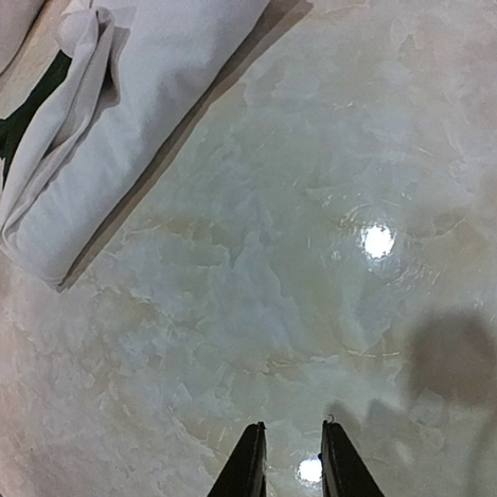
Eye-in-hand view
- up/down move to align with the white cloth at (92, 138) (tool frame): 7 cm up
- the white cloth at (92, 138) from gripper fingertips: 19 cm
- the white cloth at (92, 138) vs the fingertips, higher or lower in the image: higher
